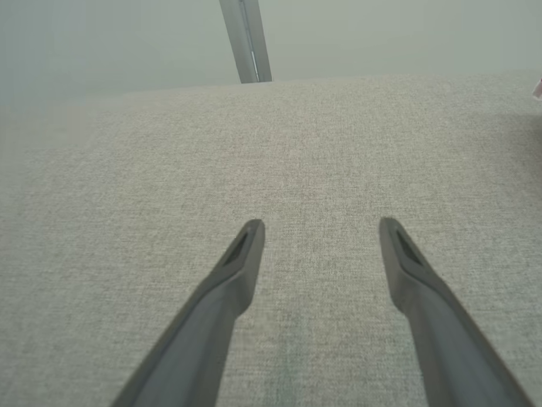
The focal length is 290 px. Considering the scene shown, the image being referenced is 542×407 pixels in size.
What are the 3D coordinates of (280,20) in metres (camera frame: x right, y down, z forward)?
(0.018, -0.372, 0.586)

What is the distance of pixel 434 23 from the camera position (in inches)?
20.96

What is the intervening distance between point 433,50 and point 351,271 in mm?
627

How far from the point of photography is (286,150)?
0.748ft

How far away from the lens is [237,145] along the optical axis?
242 millimetres

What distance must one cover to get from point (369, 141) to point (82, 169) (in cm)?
23.2

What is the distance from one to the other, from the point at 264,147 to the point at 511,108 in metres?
0.222

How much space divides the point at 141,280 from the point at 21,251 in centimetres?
9.3

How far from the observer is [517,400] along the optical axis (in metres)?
0.046

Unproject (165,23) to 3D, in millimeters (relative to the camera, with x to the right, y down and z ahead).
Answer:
(-215, -370, 618)

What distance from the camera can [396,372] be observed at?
4.39 inches

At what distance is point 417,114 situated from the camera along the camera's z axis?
241mm

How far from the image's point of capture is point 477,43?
0.539 m

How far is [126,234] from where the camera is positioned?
189 mm

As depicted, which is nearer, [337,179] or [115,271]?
[115,271]

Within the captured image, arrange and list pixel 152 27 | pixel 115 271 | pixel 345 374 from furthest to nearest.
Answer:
pixel 152 27
pixel 115 271
pixel 345 374

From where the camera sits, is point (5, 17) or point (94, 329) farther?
point (5, 17)

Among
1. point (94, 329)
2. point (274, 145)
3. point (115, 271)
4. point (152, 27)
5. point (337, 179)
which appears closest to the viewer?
point (94, 329)

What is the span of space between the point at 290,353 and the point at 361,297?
0.137 ft

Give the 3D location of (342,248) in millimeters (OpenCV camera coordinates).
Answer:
(39, 25, 156)

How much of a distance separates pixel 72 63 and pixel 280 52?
1.570 ft

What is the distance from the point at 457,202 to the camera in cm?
16.3

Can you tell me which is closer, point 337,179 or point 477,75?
point 337,179
